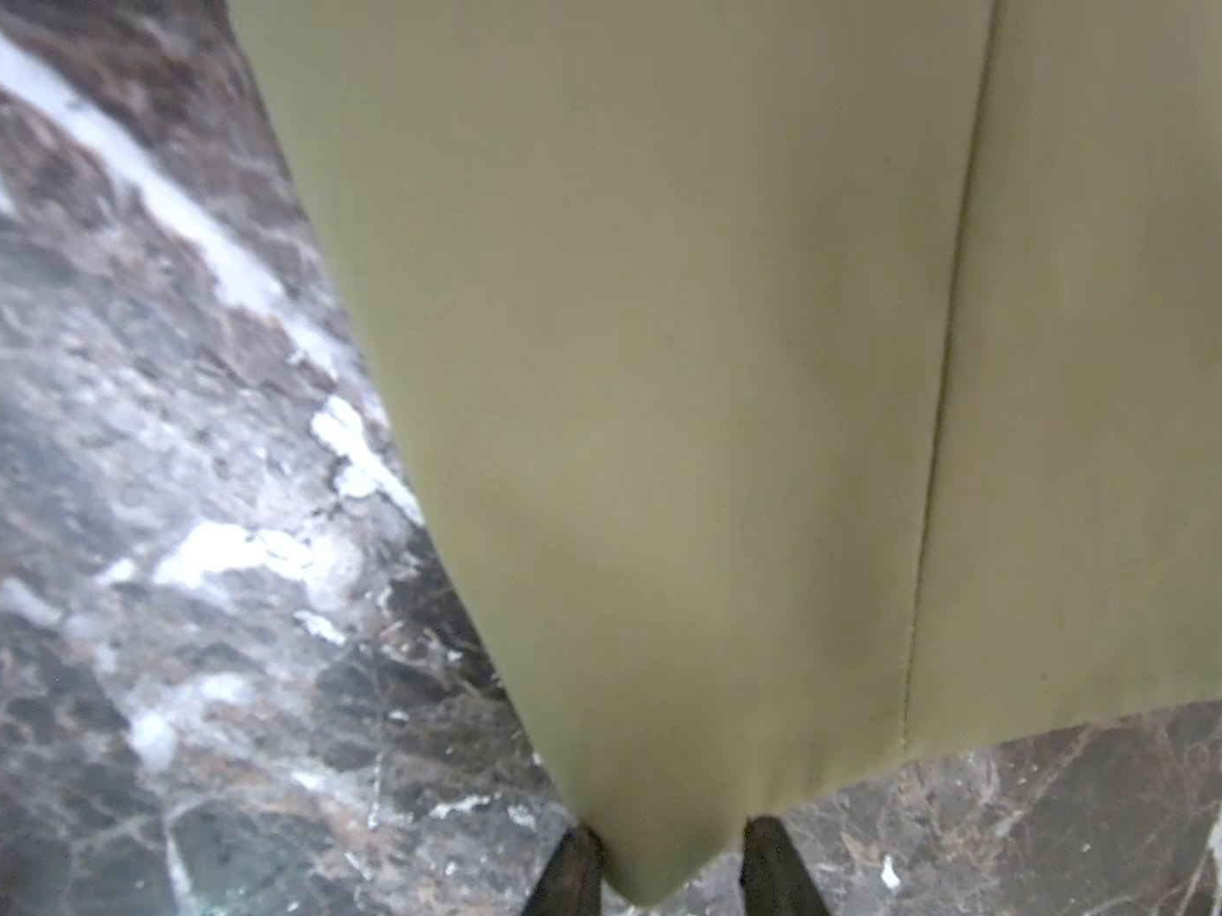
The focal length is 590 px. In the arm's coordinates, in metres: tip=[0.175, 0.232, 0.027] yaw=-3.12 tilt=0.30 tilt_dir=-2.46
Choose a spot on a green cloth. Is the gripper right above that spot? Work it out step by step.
Green cloth: at (938, 358)
Spot straight below the gripper: (646, 780)
Offset right in the image ≈ 0.052 m
Offset up in the image ≈ 0.072 m
Image right, in the arm's axes = (cos(yaw), sin(yaw)) = (cos(-3.12), sin(-3.12)) = (-1.000, -0.022)
Image up, in the arm's axes = (-sin(yaw), cos(yaw)) = (0.022, -1.000)
Move = offset right × image right + offset up × image up = 0.052 × (-1.000, -0.022) + 0.072 × (0.022, -1.000) = (-0.050, -0.073) m
Target = tip + move = (0.175, 0.232) + (-0.050, -0.073) = (0.125, 0.159) m
Distance to move = √((-0.050)² + (-0.073)²) = 0.088 m
Lined up (within 0.02 m)? 0.088 ≥ 0.02, so no
